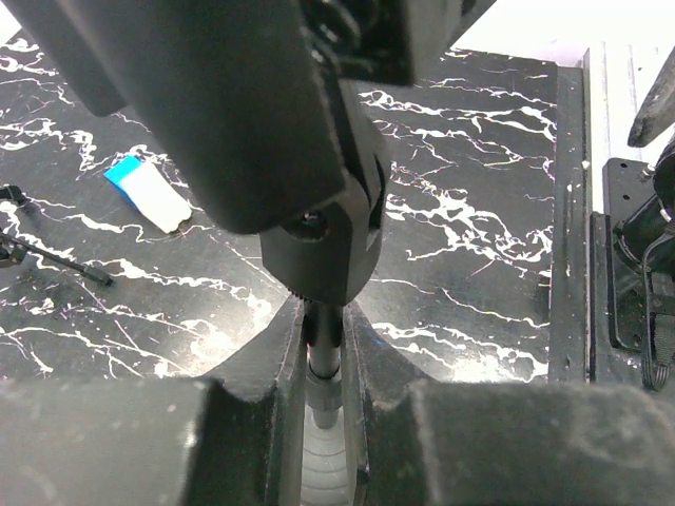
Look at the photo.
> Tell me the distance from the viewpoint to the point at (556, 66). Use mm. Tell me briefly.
483 mm or so.
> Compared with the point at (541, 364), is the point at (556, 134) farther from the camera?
yes
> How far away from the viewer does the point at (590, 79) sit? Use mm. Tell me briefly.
Roughly 472 mm.
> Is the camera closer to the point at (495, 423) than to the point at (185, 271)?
yes
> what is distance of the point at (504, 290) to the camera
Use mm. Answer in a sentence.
It's 347 mm away.
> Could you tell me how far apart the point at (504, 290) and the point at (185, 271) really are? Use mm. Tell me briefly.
Best guess: 277 mm.
